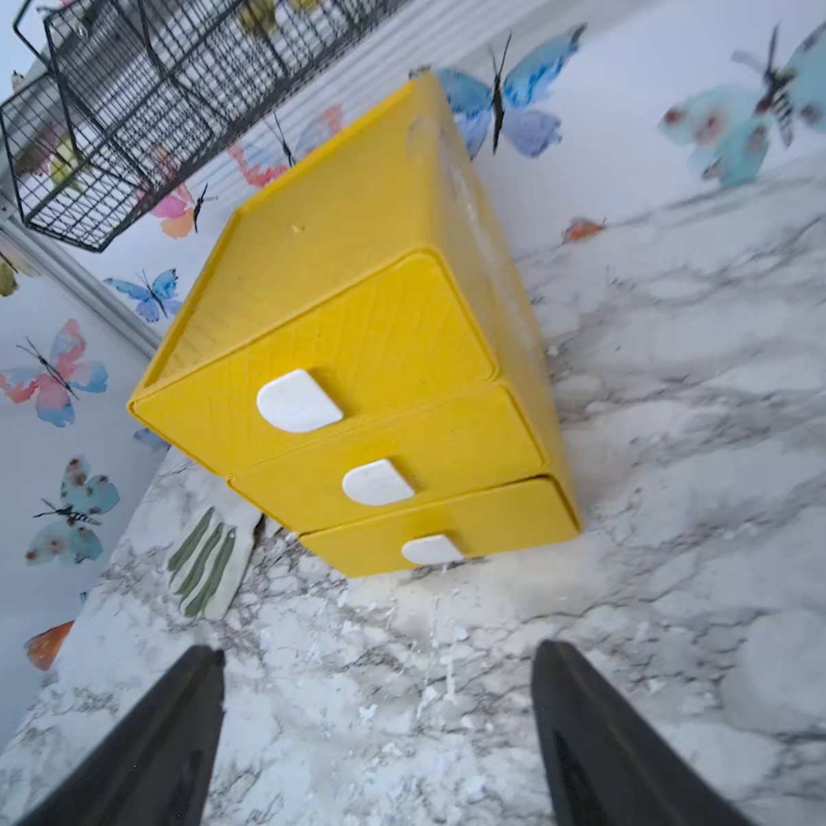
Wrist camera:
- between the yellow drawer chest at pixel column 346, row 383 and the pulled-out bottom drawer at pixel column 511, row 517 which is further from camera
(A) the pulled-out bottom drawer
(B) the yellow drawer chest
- (A) the pulled-out bottom drawer
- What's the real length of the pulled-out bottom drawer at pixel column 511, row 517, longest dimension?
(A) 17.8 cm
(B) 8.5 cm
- (A) 17.8 cm
